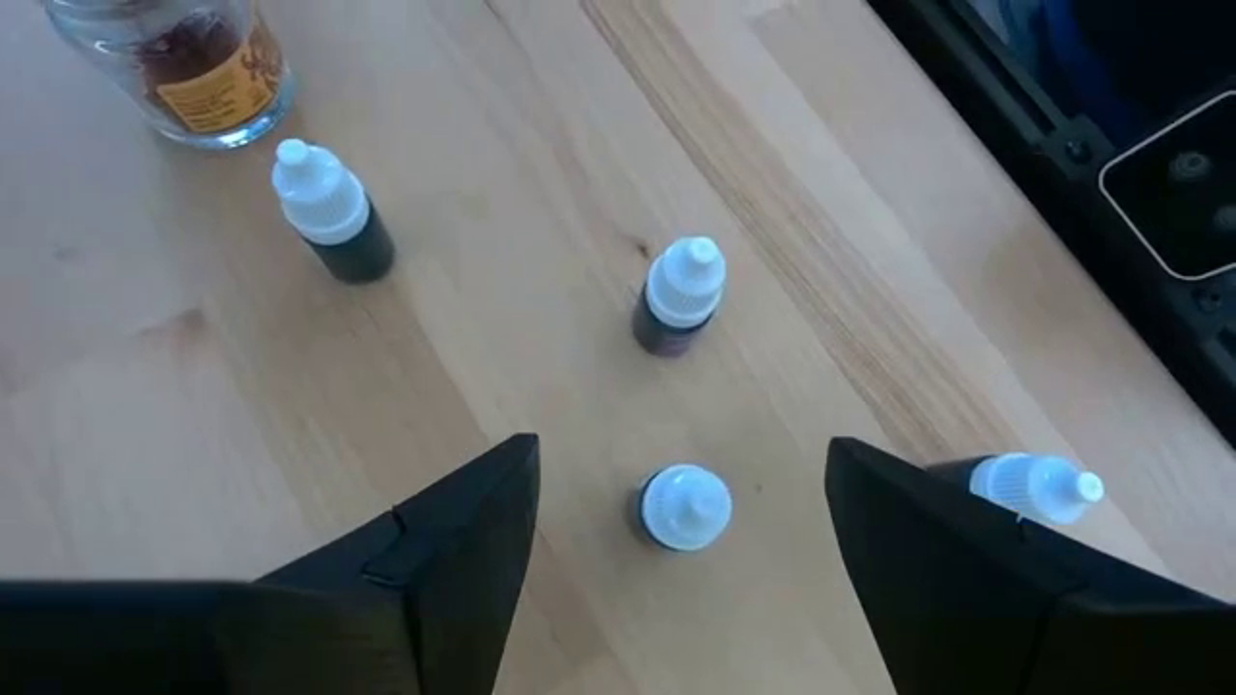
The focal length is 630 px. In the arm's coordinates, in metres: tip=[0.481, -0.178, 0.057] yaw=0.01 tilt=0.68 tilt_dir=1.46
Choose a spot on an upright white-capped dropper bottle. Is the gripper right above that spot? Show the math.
Upright white-capped dropper bottle: pixel (684, 506)
Going straight down, the gripper lands at: (665, 477)
Offset right in the image ≈ 0.003 m
Offset up in the image ≈ -0.006 m
Image right, in the arm's axes = (cos(yaw), sin(yaw)) = (cos(0.01), sin(0.01)) = (1.000, 0.010)
Image up, in the arm's axes = (-sin(yaw), cos(yaw)) = (-0.010, 1.000)
Move = offset right · image right + offset up · image up = 0.003 · (1.000, 0.010) + (-0.006) · (-0.010, 1.000) = (0.003, -0.006) m
New position = tip + move = (0.481, -0.178) + (0.003, -0.006) = (0.484, -0.184) m
Distance to move = √(0.003² + (-0.006)²) = 0.007 m
Lined up (within 0.02 m)? 0.007 < 0.02, so yes
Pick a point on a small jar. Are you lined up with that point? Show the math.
Small jar: pixel (178, 62)
Going straight down, the gripper lands at: (665, 477)
Offset right in the image ≈ -0.114 m
Offset up in the image ≈ 0.095 m
Image right, in the arm's axes = (cos(yaw), sin(yaw)) = (cos(0.01), sin(0.01)) = (1.000, 0.010)
Image up, in the arm's axes = (-sin(yaw), cos(yaw)) = (-0.010, 1.000)
Move = offset right · image right + offset up · image up = -0.114 · (1.000, 0.010) + 0.095 · (-0.010, 1.000) = (-0.115, 0.094) m
New position = tip + move = (0.481, -0.178) + (-0.115, 0.094) = (0.366, -0.084) m
Distance to move = √((-0.115)² + 0.094²) = 0.149 m
Lined up (within 0.02 m)? 0.149 ≥ 0.02, so no
